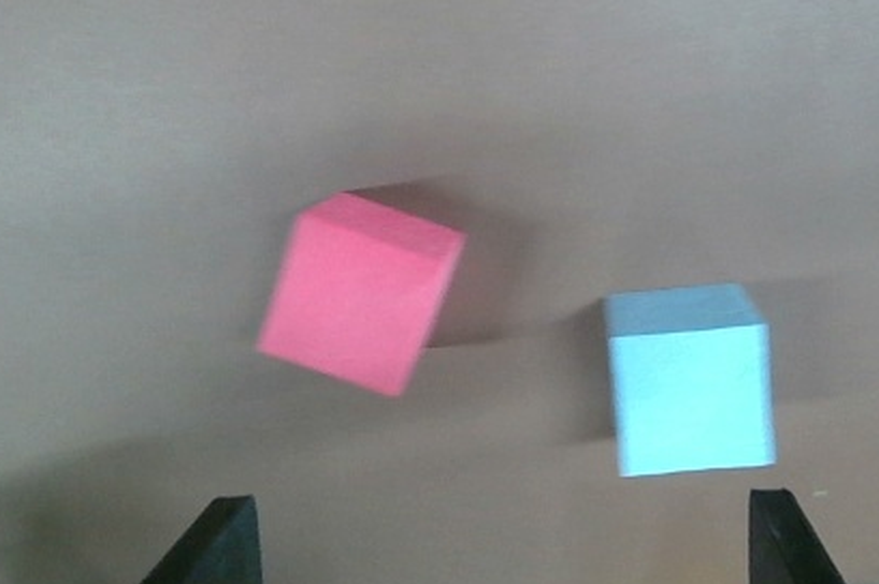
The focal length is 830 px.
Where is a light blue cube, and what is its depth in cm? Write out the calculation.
Location: (690, 346)
Opposite edges: (683, 289), (698, 468)
Span in the image = sqrt((698 - 683)**2 + (468 - 289)**2) = 180 px
Real span ~ 7.7 cm
Depth = focal length * real span / span in the image = 830 * 7.7 / 180 = 35.5 cm
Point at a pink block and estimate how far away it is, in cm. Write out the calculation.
Location: (366, 271)
Opposite edges: (331, 374), (388, 207)
Span in the image = sqrt((388 - 331)**2 + (374 - 207)**2) = 176 px
Real span ~ 7.5 cm
Depth = focal length * real span / span in the image = 830 * 7.5 / 176 = 35.4 cm
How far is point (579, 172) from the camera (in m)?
0.37
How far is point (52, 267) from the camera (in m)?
0.39
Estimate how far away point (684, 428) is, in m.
0.33
